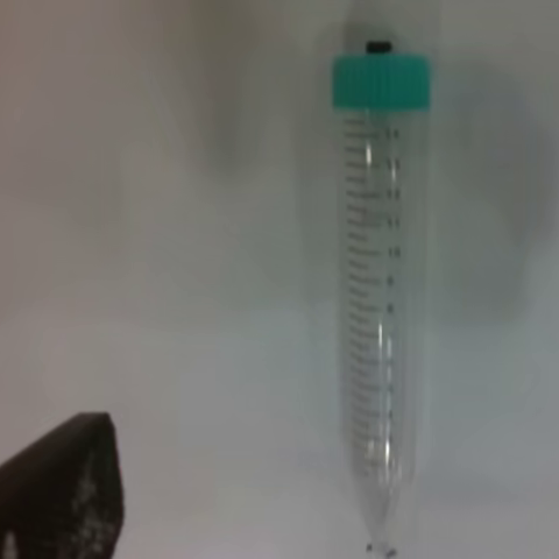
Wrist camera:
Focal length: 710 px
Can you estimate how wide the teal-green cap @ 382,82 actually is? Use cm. about 1.2cm
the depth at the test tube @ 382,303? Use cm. about 18.0cm
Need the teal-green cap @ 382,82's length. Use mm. about 23mm
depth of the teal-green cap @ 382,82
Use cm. about 16.2cm
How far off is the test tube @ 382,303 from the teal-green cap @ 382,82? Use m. about 0.054m
